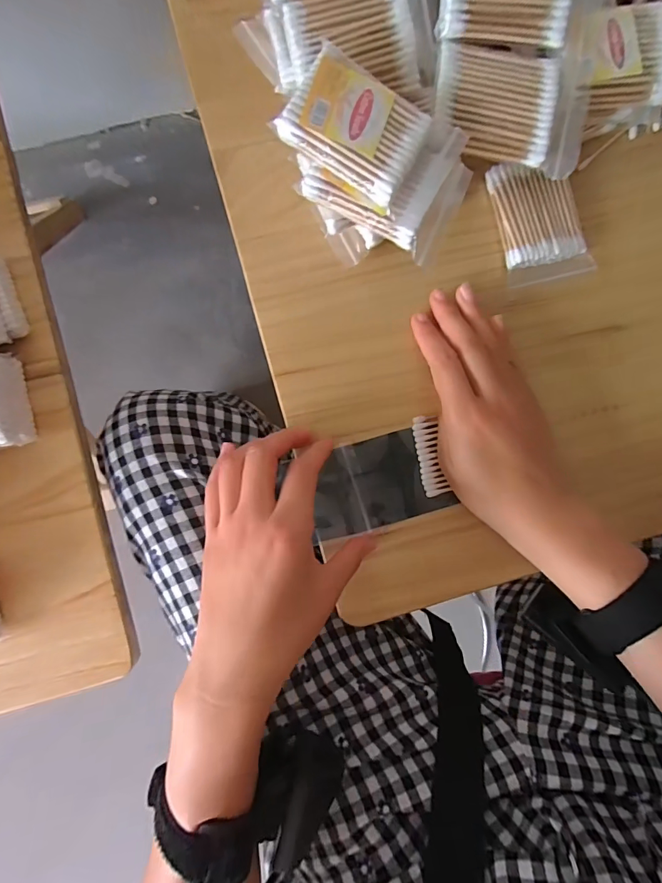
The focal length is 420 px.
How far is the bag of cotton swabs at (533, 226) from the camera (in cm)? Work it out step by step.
Opposite edges: (520, 166), (548, 281)
Actual size ≈ 8.6 cm
Size in pixels = √((548 − 520)² + (281 − 166)²) = 118 px
Depth = focal length × actual size / size in pixels = 420 × 8.6 / 118 = 30.6 cm
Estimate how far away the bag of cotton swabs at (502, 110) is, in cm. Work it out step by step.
Opposite edges: (435, 100), (585, 119)
Actual size ≈ 8.9 cm
Size in pixels = √((585 − 435)² + (119 − 100)²) = 151 px
Depth = focal length × actual size / size in pixels = 420 × 8.9 / 151 = 24.8 cm
